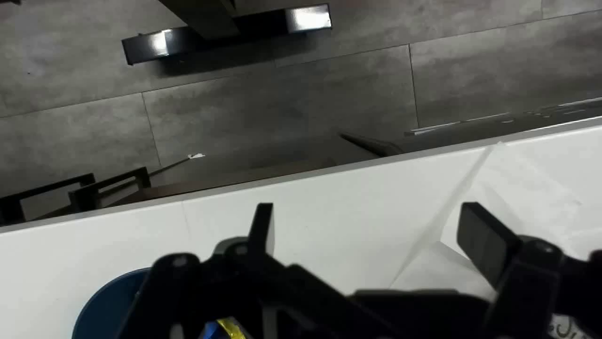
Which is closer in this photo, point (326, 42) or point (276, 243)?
point (276, 243)

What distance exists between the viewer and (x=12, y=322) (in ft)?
1.24

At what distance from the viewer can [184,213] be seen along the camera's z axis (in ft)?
1.19

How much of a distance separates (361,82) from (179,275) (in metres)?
1.23

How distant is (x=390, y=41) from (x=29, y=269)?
119.7cm

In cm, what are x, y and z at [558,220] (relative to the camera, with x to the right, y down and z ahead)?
(27.6, 5.3, 37.4)

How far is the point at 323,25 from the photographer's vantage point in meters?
1.09

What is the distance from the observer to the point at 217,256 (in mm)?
119

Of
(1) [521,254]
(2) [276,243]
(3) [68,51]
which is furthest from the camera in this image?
(3) [68,51]

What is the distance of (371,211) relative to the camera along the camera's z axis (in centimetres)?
36.6

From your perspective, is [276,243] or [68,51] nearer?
[276,243]

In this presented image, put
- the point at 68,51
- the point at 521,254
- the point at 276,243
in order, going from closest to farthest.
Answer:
the point at 521,254 < the point at 276,243 < the point at 68,51

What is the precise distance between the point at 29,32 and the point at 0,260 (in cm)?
119.0

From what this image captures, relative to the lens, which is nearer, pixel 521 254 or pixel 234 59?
pixel 521 254

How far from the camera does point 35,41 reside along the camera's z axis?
1.21 meters

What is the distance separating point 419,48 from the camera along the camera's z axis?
1.24 meters

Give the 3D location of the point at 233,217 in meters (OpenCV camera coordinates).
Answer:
(-0.073, 0.048, 0.363)

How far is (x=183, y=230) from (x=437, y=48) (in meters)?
1.18

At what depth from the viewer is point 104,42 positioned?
1.21 metres

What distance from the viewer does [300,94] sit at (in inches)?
49.24

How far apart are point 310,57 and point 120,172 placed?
32.30 inches

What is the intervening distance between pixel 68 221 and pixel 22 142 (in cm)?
120.8

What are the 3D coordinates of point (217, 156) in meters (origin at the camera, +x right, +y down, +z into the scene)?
(-0.309, -0.055, 1.250)
